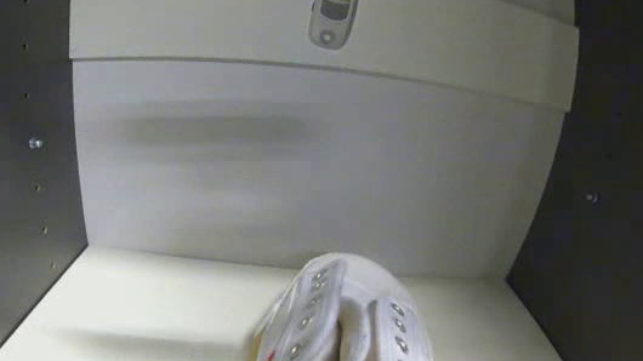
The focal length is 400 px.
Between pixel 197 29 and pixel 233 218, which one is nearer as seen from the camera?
pixel 197 29

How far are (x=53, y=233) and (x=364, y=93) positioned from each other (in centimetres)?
22.0

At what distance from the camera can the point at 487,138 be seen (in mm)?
248

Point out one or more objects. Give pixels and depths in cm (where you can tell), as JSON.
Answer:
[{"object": "white shoe", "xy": [339, 336]}, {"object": "cross rail", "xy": [199, 11], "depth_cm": 20.6}]

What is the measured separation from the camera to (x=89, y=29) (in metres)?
0.201

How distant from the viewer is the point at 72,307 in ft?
0.615

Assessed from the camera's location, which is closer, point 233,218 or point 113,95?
point 113,95

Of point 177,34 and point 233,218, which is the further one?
point 233,218

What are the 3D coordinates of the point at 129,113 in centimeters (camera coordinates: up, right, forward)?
(5.1, -11.8, 22.5)

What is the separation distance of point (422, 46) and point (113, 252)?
26.3 cm

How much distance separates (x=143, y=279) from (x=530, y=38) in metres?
0.315

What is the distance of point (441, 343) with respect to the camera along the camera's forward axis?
0.213m

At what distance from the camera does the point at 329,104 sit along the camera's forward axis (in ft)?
0.767

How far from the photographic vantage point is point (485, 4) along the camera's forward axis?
0.214 metres

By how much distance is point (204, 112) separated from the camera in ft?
0.753

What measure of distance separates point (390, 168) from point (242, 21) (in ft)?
0.448

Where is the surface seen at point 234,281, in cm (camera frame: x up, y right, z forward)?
(-7.5, -5.5, 24.5)

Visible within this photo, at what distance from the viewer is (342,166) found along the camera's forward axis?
0.250 meters
